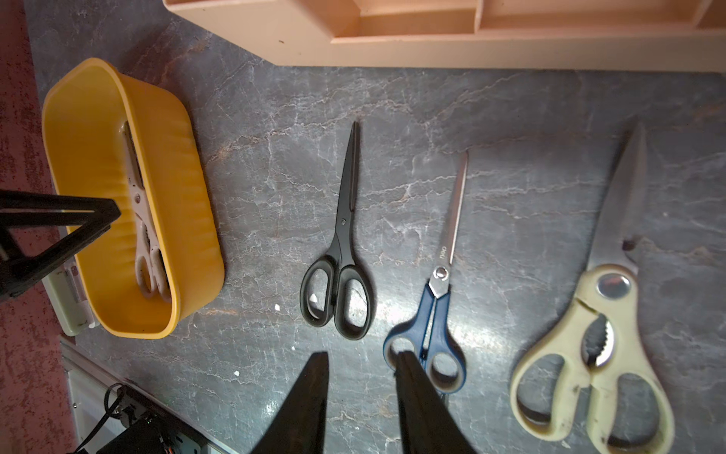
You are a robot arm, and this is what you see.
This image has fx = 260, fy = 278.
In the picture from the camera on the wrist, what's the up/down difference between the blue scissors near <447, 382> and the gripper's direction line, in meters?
down by 0.112 metres

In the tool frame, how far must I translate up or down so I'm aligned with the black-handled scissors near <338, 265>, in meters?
down by 0.045 metres

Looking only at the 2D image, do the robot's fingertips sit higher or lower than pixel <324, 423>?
higher

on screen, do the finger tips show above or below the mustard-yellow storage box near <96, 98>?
below

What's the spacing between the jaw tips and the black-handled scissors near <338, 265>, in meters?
0.134 metres

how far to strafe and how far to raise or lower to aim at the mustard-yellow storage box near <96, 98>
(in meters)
left by 0.280 metres, then up by 0.078 metres

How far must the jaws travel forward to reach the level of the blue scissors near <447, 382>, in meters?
0.070 metres

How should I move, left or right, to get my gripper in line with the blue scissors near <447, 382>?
right

